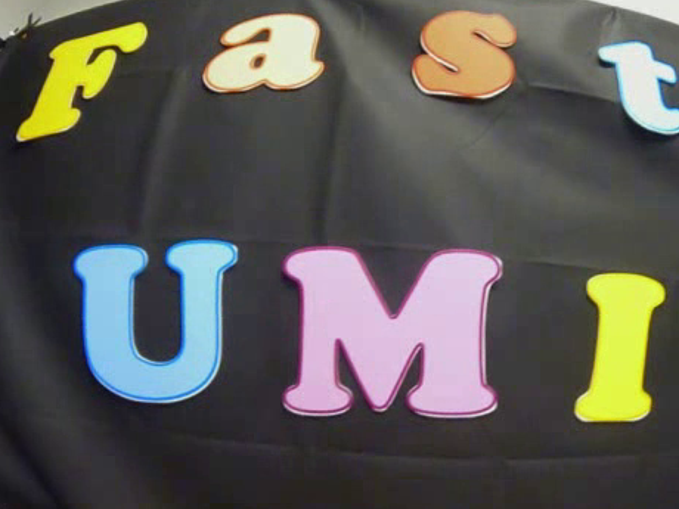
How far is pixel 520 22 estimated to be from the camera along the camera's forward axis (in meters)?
0.904

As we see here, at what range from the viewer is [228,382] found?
2.585ft

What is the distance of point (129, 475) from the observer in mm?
769

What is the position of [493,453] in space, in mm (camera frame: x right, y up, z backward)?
(254, -386, -724)

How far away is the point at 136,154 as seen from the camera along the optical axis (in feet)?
2.856

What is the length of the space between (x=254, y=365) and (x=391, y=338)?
23.8 centimetres

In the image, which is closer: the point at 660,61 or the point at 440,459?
the point at 440,459

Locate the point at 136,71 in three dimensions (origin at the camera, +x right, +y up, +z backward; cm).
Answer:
(-45.7, 46.5, -91.0)

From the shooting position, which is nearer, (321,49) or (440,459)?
(440,459)

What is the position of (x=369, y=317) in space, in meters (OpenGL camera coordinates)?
(0.049, -0.119, -0.789)

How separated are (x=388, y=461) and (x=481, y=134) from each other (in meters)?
0.687

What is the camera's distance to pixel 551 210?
2.648 ft

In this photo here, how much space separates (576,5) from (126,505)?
156.7 cm

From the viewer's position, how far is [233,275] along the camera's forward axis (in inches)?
32.29

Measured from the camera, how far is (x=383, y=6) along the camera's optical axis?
0.914 m

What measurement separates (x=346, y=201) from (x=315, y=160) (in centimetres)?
10.6

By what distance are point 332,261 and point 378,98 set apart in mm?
362

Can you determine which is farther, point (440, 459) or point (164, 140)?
point (164, 140)

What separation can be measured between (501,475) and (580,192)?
0.614 meters

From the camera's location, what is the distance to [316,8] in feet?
3.022

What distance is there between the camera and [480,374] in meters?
0.757
